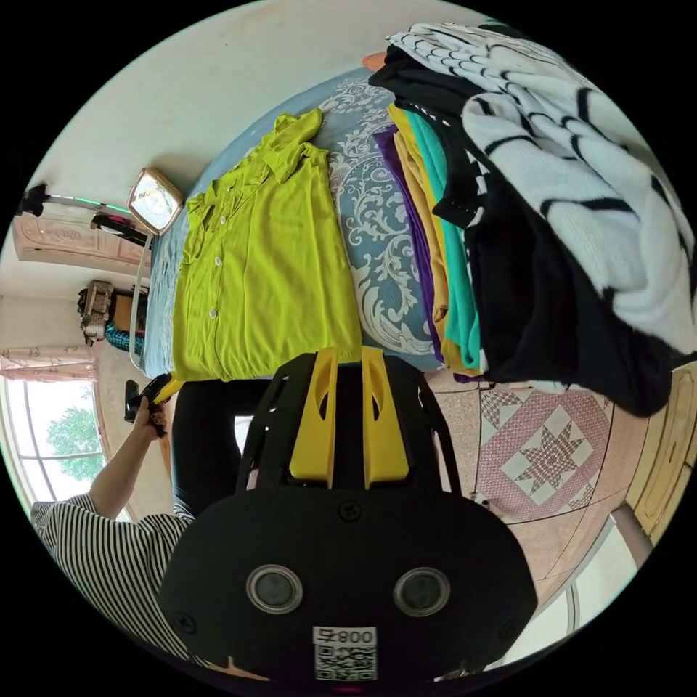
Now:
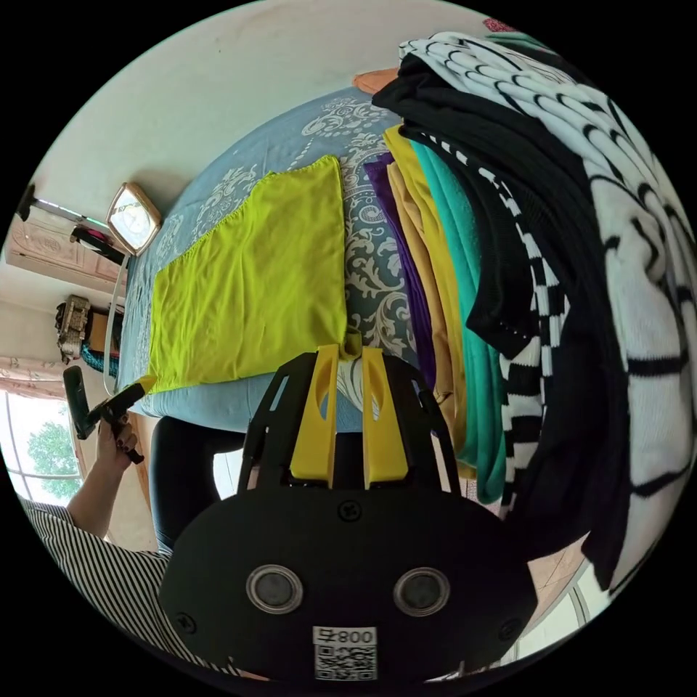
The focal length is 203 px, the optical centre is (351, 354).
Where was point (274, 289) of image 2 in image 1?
[296, 239]
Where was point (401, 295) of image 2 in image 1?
[406, 237]
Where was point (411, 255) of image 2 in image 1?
[413, 203]
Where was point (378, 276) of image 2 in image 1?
[387, 223]
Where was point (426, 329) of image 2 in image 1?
[426, 259]
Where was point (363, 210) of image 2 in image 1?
[374, 172]
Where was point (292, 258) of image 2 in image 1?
[312, 213]
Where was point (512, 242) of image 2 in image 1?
[462, 159]
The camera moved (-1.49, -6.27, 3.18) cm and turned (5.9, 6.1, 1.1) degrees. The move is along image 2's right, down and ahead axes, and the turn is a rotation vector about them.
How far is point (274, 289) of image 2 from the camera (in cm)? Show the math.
Match in image 1: (296, 239)
Lens distortion: too large to triangulate
Depth by eye ≈ 27.8 cm
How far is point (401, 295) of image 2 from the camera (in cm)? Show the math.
Match in image 1: (406, 237)
Lens distortion: too large to triangulate
Depth by eye ≈ 23.1 cm
